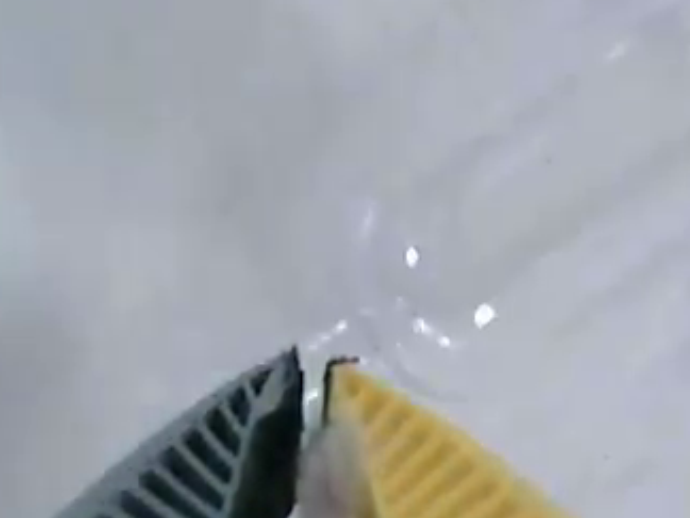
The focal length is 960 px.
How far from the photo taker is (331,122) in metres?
0.165

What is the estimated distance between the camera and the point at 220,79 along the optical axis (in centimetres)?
16.4

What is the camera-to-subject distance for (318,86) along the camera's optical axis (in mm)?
165

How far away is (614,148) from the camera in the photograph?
6.53 inches

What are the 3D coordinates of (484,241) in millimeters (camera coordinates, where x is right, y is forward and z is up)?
(24, 166, 3)

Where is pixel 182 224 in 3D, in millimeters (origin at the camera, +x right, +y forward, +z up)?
(-28, 165, 6)

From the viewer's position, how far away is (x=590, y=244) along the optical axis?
16.7 centimetres

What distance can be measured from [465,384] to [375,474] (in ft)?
0.191

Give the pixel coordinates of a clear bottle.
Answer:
[654,131]

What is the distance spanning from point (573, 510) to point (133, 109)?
0.103 metres

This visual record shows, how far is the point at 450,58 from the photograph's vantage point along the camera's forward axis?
0.541ft

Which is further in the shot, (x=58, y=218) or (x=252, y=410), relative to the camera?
(x=58, y=218)

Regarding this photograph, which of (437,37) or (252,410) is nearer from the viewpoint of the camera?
(252,410)

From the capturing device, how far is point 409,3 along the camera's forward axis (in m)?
0.164

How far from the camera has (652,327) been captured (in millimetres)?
167

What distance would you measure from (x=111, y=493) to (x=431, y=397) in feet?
0.251
